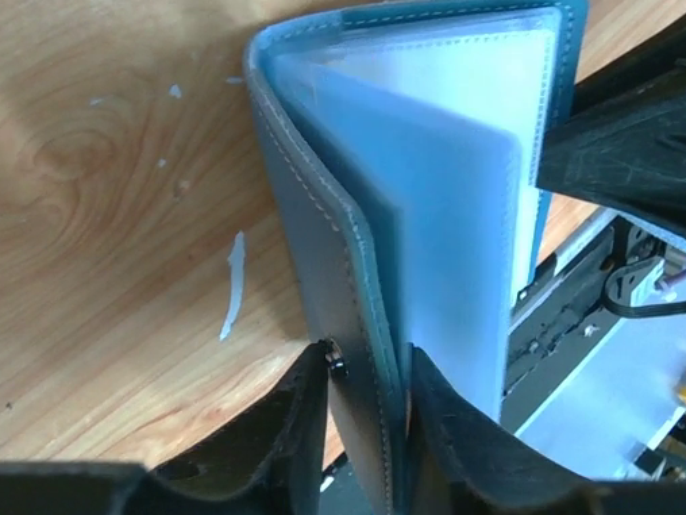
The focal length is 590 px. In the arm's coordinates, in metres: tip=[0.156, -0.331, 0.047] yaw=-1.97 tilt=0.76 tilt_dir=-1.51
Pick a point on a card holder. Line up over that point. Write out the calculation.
Card holder: at (401, 77)
Where the gripper would land: (280, 288)
Error right in the picture ~ 0.019 m
Error up in the picture ~ 0.063 m
Picture right, in the arm's axes = (cos(yaw), sin(yaw)) = (cos(-1.97), sin(-1.97)) = (-0.389, -0.921)
Picture up, in the arm's axes = (-sin(yaw), cos(yaw)) = (0.921, -0.389)
Move = error right * picture right + error up * picture up = 0.019 * (-0.389, -0.921) + 0.063 * (0.921, -0.389) = (0.051, -0.042) m
New position = tip + move = (0.156, -0.331) + (0.051, -0.042) = (0.207, -0.373) m
Distance to move = sqrt(0.051**2 + (-0.042)**2) = 0.066 m
Lined up before the move (within 0.02 m)? 0.066 >= 0.02, so no
